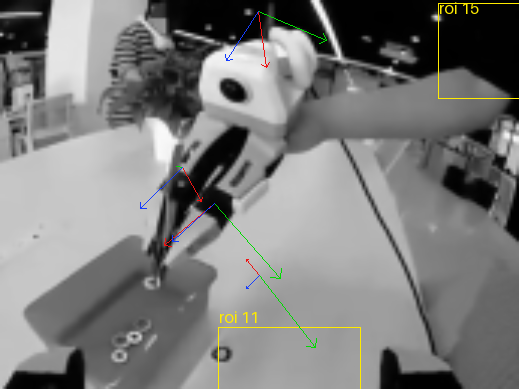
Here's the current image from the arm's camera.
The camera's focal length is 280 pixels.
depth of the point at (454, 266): 333 mm
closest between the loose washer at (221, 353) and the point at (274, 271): the loose washer at (221, 353)
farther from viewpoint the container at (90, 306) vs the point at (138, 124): the point at (138, 124)
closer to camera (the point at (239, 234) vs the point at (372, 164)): the point at (239, 234)
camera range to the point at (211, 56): 186 mm
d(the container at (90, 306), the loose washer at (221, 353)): 150 mm
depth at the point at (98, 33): 2303 mm
